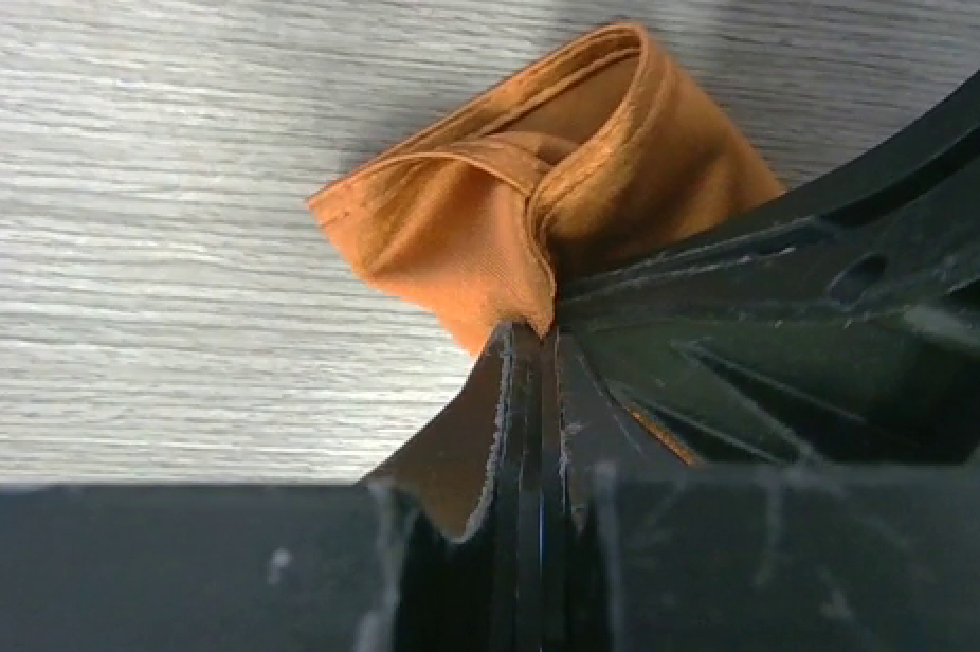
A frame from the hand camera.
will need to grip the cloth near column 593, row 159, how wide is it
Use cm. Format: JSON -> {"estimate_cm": 4.1}
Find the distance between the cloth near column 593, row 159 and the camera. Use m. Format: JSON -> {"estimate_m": 0.153}
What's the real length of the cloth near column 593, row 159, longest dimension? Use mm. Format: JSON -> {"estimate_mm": 74}
